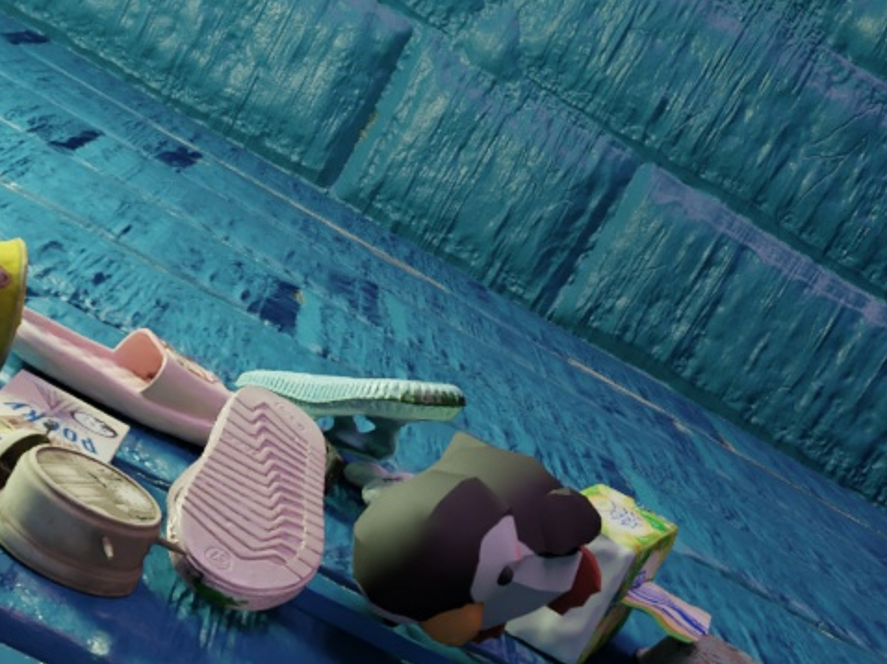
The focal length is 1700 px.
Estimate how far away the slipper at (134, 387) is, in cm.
125.4
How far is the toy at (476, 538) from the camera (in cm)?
107.4
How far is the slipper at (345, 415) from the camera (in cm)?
137.9
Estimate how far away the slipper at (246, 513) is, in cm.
107.3
